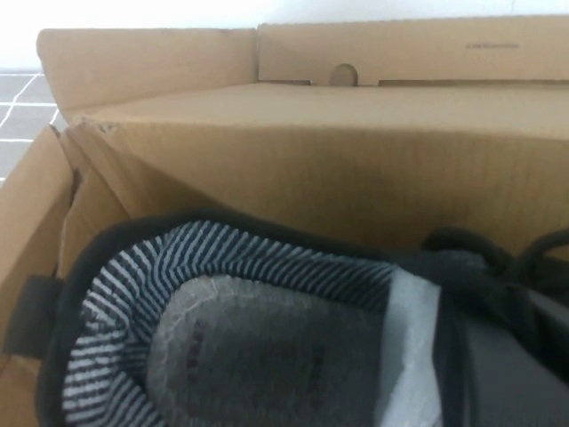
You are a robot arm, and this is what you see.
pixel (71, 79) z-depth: 216 mm
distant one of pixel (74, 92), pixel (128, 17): Pixel (128, 17)
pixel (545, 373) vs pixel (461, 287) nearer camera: Pixel (545, 373)
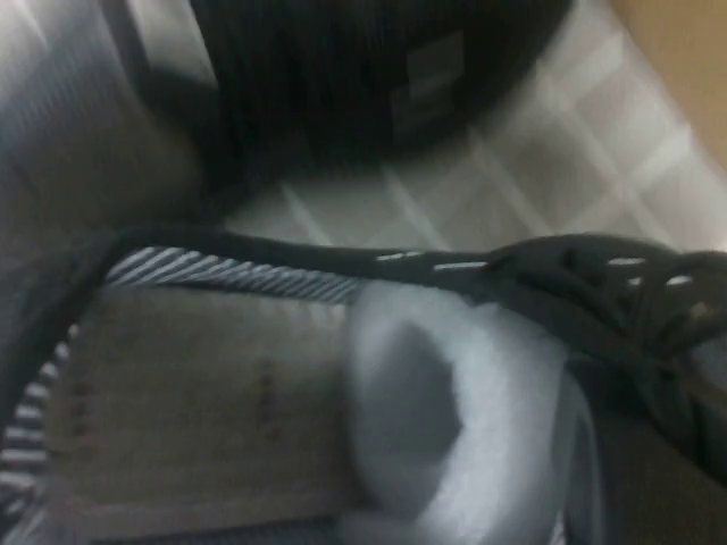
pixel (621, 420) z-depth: 89 mm
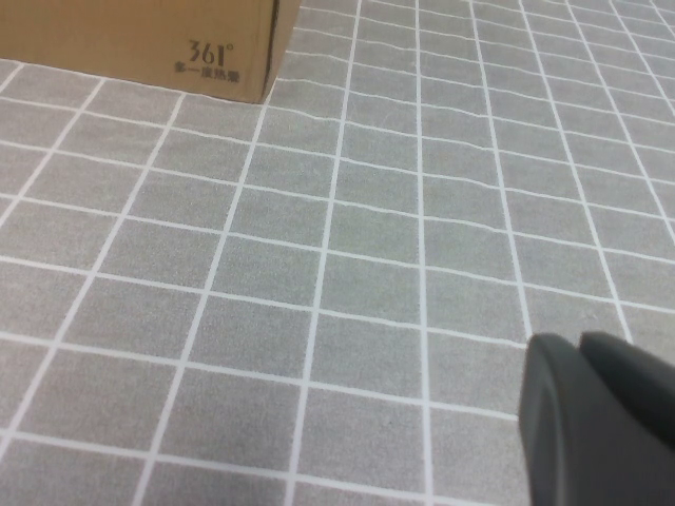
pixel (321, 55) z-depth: 446 mm
